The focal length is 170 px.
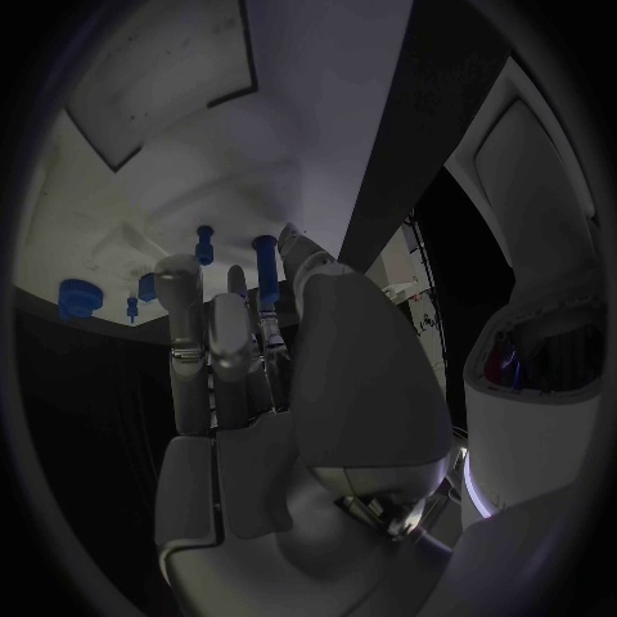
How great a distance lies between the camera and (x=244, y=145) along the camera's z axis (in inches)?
2.70

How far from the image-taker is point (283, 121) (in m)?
0.062

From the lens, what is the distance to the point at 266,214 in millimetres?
112

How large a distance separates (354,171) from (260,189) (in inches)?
2.45

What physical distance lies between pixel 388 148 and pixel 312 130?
0.053 metres

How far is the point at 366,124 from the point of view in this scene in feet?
0.226

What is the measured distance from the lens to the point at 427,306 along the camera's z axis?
228.6 centimetres

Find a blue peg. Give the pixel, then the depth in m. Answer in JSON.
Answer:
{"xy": [264, 264], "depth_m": 0.129}

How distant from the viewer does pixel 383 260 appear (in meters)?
1.336

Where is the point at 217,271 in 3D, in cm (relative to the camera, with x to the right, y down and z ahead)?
(-9.1, -3.0, 16.6)

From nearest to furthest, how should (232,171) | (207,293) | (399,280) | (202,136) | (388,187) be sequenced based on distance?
(202,136) → (232,171) → (388,187) → (207,293) → (399,280)

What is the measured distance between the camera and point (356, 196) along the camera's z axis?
0.122 meters

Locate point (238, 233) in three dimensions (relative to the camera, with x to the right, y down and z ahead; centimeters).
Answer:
(-5.0, -4.5, 12.1)

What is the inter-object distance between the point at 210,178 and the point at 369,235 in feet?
0.554

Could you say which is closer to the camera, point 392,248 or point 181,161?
point 181,161

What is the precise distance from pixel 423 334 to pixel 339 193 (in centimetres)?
302.7

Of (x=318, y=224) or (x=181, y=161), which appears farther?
(x=318, y=224)

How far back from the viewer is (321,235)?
0.163 meters
